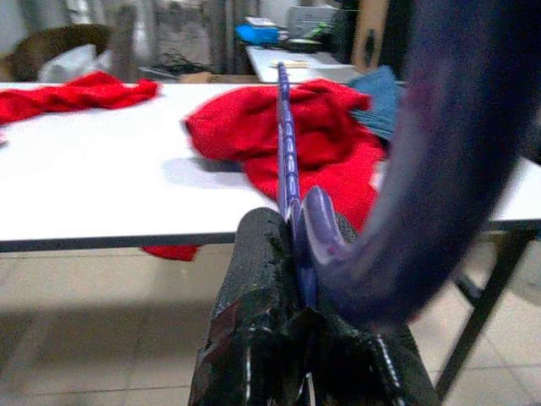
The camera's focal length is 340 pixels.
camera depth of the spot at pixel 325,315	62 mm
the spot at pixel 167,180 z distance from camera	466 mm
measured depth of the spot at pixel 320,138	448 mm
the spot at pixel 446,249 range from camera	44 mm
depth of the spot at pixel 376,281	51 mm
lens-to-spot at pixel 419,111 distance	44 mm
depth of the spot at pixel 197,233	366 mm
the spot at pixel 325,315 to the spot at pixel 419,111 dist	38 mm
